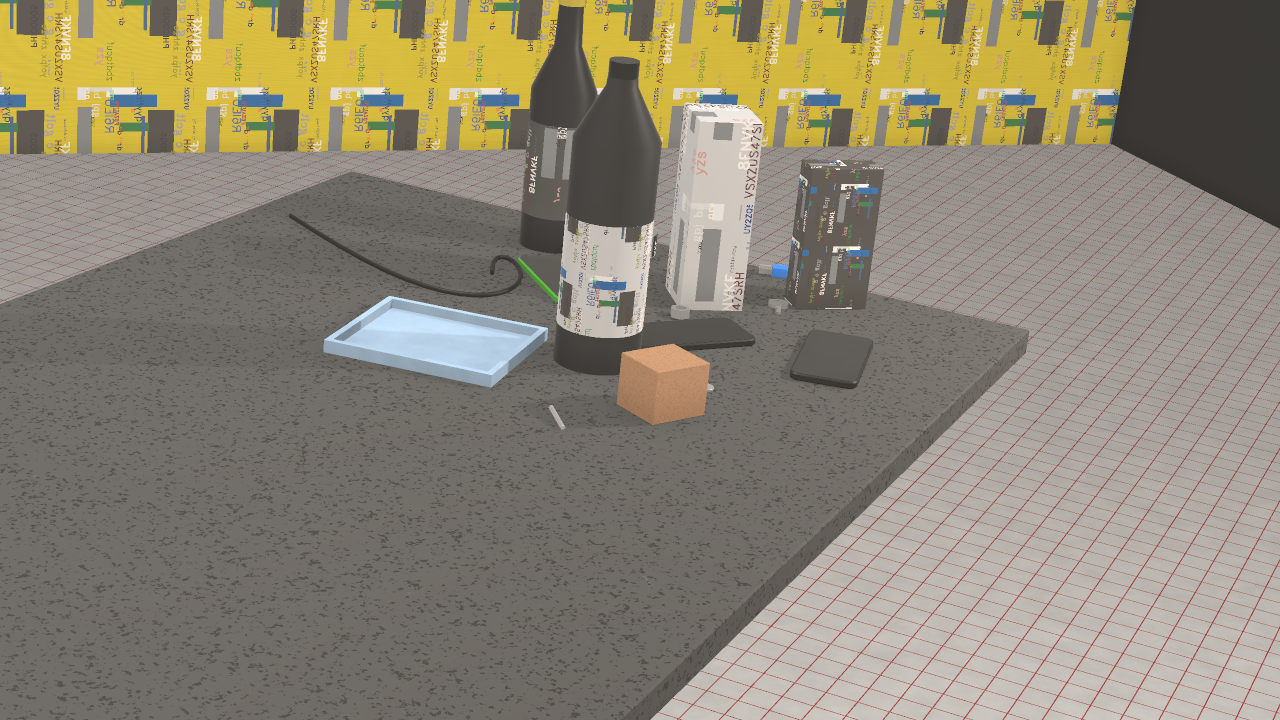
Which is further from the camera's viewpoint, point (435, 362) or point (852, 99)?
point (852, 99)

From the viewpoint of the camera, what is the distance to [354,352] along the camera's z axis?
7.282ft

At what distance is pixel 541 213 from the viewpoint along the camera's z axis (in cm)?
258.5

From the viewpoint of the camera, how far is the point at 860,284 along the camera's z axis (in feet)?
8.219

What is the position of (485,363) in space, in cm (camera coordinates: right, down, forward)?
(-15.4, 0.3, 223.6)

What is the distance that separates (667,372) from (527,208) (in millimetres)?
535

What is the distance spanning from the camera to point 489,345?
228.5 centimetres

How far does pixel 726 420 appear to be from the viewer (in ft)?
7.095

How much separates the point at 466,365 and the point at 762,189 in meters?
3.702

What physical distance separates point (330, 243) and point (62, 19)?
3.147m

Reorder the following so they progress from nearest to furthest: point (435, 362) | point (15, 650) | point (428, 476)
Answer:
point (15, 650), point (428, 476), point (435, 362)

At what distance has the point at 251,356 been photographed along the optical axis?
220.0cm

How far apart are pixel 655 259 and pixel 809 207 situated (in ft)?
0.784

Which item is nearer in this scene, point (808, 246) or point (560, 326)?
point (560, 326)

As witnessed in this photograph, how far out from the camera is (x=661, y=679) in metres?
1.666

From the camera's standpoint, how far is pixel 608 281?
2209 mm

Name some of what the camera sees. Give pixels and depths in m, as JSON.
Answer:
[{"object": "bottle", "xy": [608, 227], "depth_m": 2.190}, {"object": "box", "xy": [833, 234], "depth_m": 2.473}]

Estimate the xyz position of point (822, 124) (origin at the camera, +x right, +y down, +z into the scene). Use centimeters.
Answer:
(51.3, -66.2, 631.8)
